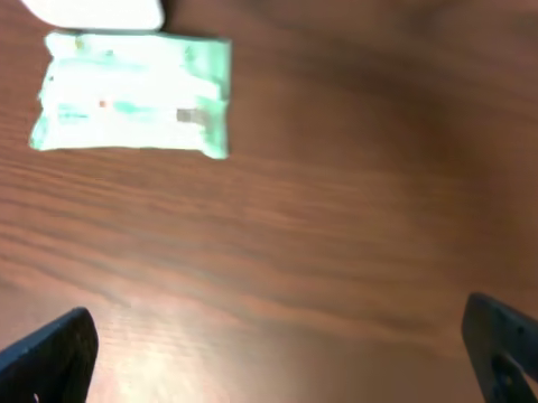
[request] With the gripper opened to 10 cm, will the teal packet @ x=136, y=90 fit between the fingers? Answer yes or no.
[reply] yes
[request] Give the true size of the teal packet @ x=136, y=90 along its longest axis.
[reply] 13.6 cm
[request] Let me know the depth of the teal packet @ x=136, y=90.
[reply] 26.8 cm
